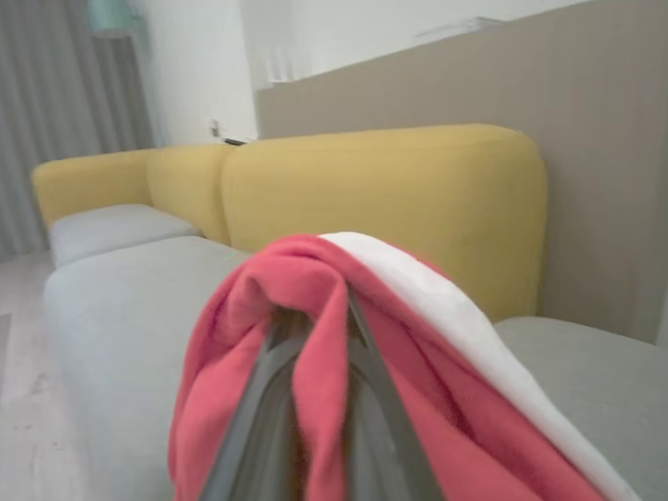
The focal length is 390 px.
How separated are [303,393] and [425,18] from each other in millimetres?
1496

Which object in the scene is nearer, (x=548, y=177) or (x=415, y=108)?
(x=548, y=177)

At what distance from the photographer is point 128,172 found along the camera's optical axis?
2376 mm

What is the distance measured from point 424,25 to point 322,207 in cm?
78.5

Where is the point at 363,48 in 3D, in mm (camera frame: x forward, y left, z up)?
(1538, -117, 795)

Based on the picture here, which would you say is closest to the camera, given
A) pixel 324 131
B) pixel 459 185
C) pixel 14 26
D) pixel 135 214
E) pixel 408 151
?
pixel 459 185

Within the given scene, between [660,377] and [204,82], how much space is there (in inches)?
89.57

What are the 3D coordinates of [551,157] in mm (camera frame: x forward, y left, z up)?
(838, -461, 198)

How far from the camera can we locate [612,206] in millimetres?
769

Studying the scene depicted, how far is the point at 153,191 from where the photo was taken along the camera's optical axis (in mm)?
2341

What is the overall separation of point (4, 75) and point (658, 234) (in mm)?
3653

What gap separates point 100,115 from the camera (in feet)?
9.75

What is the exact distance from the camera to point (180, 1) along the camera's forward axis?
6.984ft

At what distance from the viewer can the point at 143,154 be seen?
2450 mm

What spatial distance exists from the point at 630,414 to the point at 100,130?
355.4 centimetres

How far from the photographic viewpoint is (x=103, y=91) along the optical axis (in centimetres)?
295.2

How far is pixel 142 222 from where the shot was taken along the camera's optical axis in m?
1.86

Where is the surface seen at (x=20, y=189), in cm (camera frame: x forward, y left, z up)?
(271.8, 232.5, 45.5)

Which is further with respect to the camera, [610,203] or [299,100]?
[299,100]

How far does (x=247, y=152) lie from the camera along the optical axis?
4.543 ft

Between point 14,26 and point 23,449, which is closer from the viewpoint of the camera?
point 23,449

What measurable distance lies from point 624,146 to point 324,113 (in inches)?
37.00

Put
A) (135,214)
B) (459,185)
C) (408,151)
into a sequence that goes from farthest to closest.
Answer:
(135,214), (408,151), (459,185)
